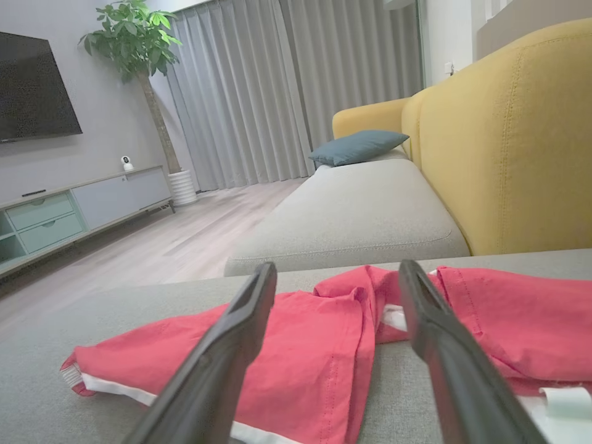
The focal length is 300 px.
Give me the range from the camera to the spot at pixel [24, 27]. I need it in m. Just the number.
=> 2.518
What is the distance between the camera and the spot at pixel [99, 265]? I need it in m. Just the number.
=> 2.098
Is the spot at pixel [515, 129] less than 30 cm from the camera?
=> no
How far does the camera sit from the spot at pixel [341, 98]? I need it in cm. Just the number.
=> 363.5
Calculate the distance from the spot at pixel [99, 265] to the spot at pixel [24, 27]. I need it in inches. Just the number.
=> 77.2
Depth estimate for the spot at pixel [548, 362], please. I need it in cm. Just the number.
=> 17.1
